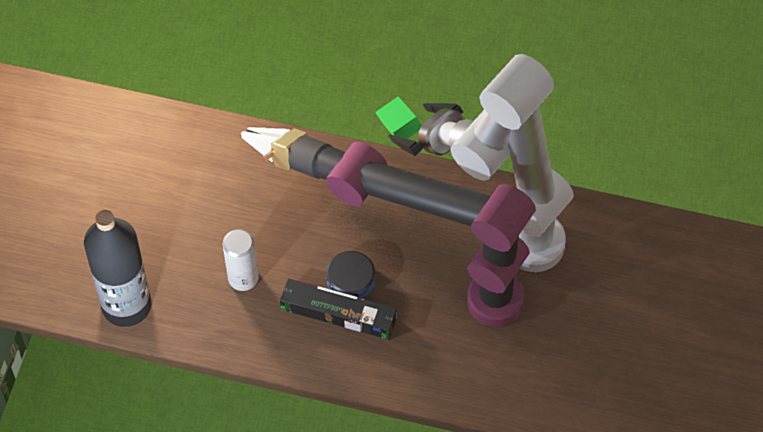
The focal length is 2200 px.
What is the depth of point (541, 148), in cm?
357.9
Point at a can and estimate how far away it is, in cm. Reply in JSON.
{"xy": [351, 274], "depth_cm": 380.6}
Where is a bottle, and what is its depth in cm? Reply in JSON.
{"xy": [117, 270], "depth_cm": 361.8}
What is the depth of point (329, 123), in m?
4.987
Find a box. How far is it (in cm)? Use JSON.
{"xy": [338, 309], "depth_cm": 377.0}
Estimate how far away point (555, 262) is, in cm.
383.5
